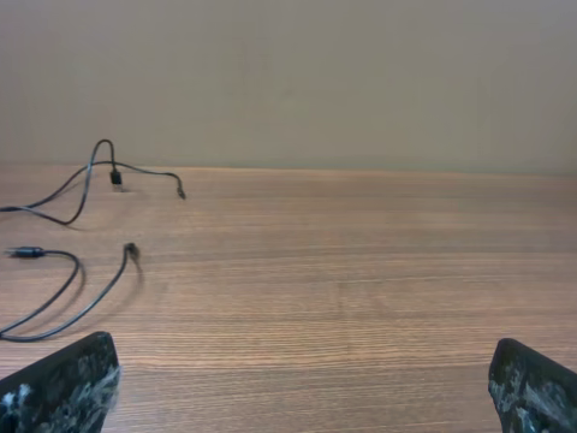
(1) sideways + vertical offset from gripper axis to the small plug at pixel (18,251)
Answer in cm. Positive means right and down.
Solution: [-29.6, 13.2]
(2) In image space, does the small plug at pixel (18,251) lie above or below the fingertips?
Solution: above
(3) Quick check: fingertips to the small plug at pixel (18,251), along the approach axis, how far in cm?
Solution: 26.6
